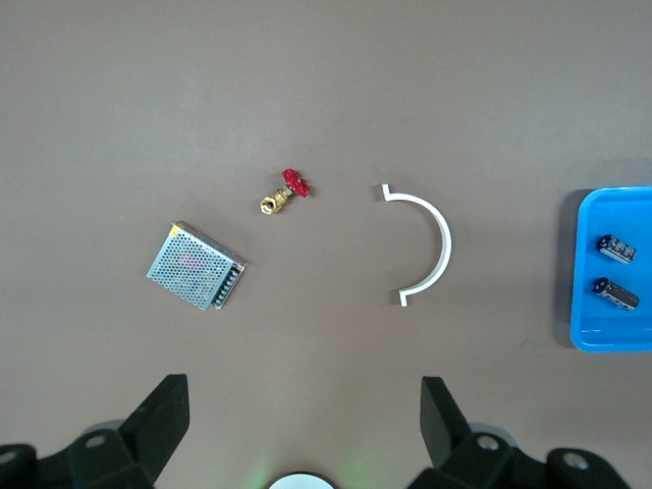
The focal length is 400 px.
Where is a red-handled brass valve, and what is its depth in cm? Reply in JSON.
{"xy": [295, 183], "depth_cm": 59.0}
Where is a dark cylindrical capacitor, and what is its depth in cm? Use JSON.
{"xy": [607, 245], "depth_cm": 60.4}
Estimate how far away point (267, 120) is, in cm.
61.7
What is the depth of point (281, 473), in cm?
72.8
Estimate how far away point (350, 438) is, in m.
0.710
